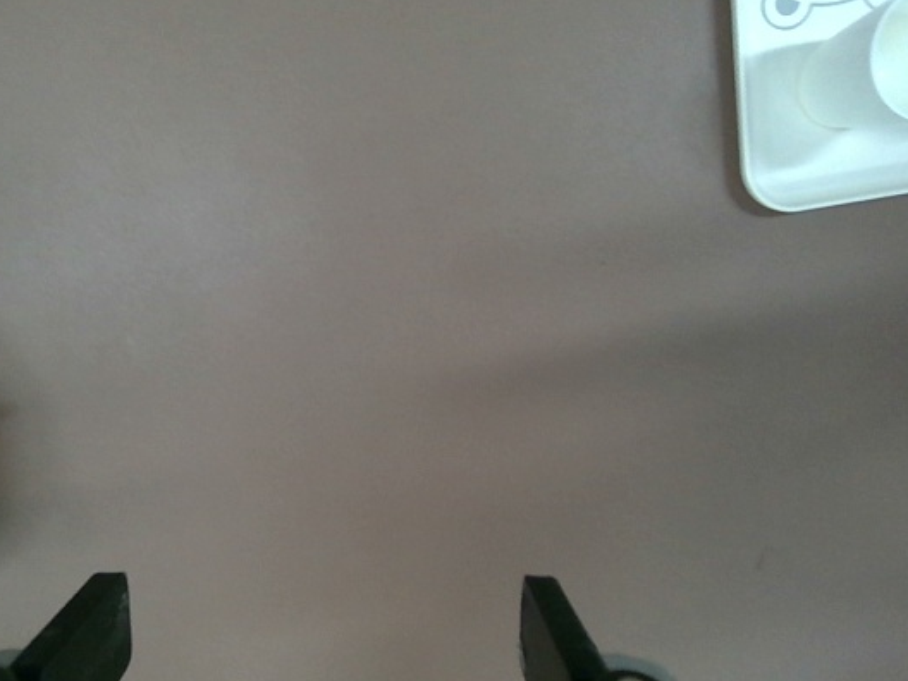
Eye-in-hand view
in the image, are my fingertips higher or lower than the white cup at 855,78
In the image, the fingertips appear lower than the white cup at 855,78.
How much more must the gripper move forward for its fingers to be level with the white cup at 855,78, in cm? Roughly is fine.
Looking down the gripper's axis, the fingertips are behind the white cup at 855,78 by 23 cm.
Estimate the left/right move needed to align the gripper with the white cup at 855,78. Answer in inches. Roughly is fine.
Laterally, the white cup at 855,78 lies away from the gripper tips by 11 in right.
